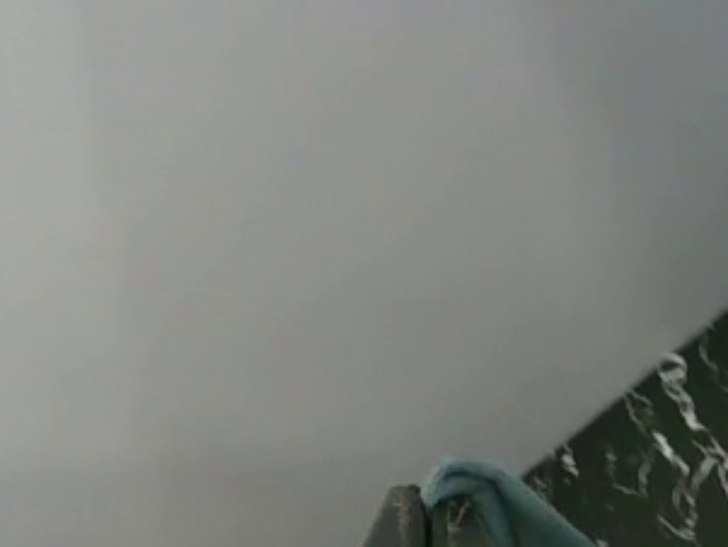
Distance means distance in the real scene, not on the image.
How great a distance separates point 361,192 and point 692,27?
0.262 metres

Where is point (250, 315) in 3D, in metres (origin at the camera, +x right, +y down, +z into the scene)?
(-0.090, 0.035, 0.773)

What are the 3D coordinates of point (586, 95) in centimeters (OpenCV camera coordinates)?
(16.1, -12.7, 68.9)

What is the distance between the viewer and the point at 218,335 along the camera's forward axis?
0.781m

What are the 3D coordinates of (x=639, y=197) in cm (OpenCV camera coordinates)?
(21.8, -6.0, 74.7)

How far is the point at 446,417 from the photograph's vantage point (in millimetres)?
870

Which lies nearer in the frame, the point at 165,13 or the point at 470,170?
the point at 165,13

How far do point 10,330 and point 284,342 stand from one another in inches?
8.31

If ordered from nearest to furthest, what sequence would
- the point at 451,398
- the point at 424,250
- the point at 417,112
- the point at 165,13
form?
1. the point at 165,13
2. the point at 417,112
3. the point at 424,250
4. the point at 451,398

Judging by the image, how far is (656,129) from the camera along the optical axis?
28.03 inches

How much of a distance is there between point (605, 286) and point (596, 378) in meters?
0.107

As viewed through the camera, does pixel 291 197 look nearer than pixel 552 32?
No

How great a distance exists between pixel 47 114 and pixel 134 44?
0.078m

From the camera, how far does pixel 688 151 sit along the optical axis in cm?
72.7

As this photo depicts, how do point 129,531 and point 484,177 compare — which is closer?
point 484,177

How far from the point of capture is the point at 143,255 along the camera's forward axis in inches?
28.71

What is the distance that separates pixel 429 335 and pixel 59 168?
31.8 centimetres

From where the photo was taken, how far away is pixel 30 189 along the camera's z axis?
687 millimetres

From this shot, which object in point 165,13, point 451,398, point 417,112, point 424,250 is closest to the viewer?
point 165,13

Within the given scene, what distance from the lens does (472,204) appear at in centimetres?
73.4

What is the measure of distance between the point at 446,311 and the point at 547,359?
0.115 m

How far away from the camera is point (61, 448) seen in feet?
2.743

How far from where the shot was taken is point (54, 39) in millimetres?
629
